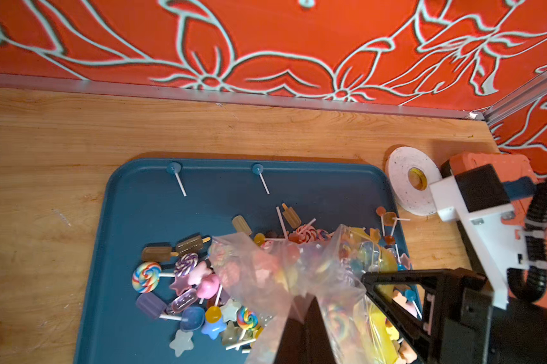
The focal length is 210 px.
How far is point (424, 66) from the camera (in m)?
0.39
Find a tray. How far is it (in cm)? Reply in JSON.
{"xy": [140, 331], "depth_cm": 20.8}
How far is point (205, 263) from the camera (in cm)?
23.5
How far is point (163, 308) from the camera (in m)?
0.21
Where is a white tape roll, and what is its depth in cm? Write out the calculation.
Position in the image: (406, 185)
Endpoints: (404, 146), (428, 215)
Span in the image = √((428 - 404)² + (215 - 146)²) = 73 px
Physical span ≈ 12.3 cm
Distance from the camera = focal length · physical span / span in the image = 210 · 12.3 / 73 = 35.4 cm
